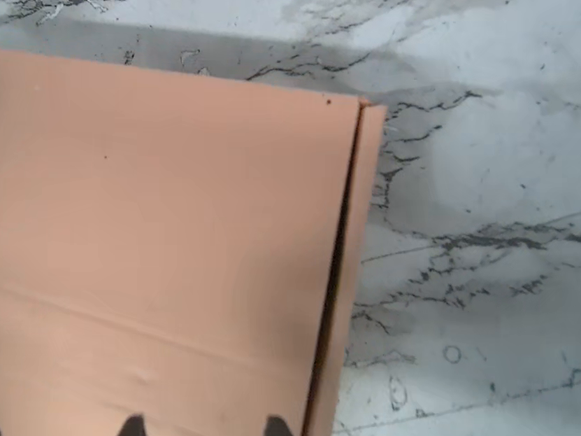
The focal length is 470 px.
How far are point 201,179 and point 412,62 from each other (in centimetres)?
9.9

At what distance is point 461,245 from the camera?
7.22 inches

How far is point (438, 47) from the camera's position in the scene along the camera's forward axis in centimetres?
19.2

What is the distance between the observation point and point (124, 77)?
0.498 feet

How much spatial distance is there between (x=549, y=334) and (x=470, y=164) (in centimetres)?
5.9

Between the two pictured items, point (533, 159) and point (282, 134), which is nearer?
point (282, 134)

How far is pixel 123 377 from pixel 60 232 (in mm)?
50

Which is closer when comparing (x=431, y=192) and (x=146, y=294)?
(x=146, y=294)

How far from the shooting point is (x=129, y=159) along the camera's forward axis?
5.92 inches

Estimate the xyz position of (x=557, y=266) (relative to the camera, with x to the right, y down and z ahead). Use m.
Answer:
(0.089, 0.014, 0.181)

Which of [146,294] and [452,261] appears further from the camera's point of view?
[452,261]

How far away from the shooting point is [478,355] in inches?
7.07

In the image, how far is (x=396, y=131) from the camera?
0.190 m

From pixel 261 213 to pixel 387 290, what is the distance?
0.063 m

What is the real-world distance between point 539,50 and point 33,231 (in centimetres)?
19.4

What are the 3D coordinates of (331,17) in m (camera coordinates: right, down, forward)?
(0.015, -0.078, 0.196)

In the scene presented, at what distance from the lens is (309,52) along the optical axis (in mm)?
196

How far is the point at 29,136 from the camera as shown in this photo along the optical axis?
15.5cm

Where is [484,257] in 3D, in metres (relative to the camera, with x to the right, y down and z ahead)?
(0.066, 0.012, 0.183)

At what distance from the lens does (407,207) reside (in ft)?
0.612

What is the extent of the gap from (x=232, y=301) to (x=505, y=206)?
0.105 metres
